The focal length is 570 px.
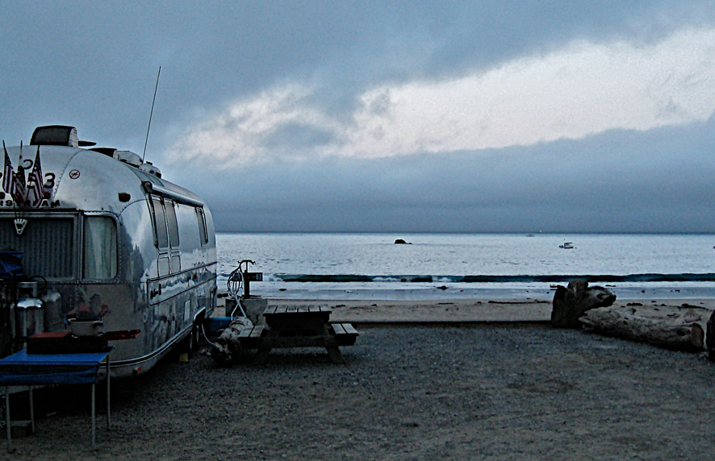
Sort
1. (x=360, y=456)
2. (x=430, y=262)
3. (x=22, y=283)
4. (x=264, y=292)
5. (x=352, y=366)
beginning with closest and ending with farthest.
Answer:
1. (x=360, y=456)
2. (x=22, y=283)
3. (x=352, y=366)
4. (x=264, y=292)
5. (x=430, y=262)

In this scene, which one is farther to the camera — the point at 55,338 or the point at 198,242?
the point at 198,242

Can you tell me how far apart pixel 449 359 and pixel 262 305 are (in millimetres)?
4675

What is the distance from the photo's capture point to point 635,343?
33.9 feet

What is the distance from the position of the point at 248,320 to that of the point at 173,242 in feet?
10.9

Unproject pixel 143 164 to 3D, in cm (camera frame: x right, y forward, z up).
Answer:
(-292, 768, 89)

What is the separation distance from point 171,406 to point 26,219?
2.60 metres

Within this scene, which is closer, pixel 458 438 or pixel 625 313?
pixel 458 438

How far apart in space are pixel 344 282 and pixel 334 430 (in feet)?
80.7

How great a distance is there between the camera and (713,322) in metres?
8.89

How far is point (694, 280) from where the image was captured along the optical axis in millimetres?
32977

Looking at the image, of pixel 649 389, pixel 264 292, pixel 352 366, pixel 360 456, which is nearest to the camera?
pixel 360 456

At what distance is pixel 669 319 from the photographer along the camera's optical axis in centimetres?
1350

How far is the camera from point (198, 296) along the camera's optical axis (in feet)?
30.4

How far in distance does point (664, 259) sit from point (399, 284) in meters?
44.7

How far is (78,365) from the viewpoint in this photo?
16.1 feet

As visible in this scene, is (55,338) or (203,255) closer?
(55,338)

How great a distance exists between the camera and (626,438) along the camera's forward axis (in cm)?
530

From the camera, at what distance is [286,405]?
6.54 metres

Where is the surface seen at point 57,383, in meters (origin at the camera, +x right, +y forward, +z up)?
(-2.64, 4.93, -1.35)

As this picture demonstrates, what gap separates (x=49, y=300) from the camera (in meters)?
5.86

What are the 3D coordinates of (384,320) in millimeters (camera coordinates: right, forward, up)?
(618, 13148, -2074)

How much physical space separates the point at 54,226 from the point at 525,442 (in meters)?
5.19
